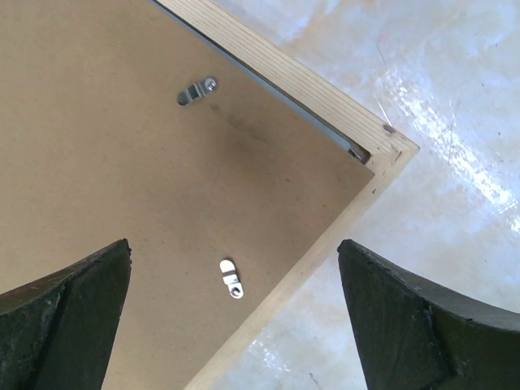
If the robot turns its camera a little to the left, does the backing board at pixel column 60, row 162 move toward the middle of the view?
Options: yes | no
yes
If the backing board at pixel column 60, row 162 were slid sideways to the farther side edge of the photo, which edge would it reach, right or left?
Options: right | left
right
